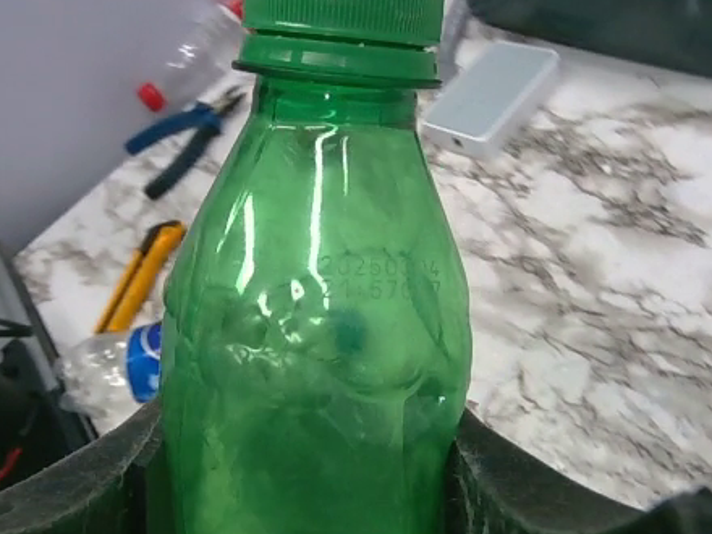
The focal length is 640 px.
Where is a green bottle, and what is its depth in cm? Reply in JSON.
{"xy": [313, 381], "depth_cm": 9.3}
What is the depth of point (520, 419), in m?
0.36
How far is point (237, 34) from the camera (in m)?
0.72
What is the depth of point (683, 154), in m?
0.42
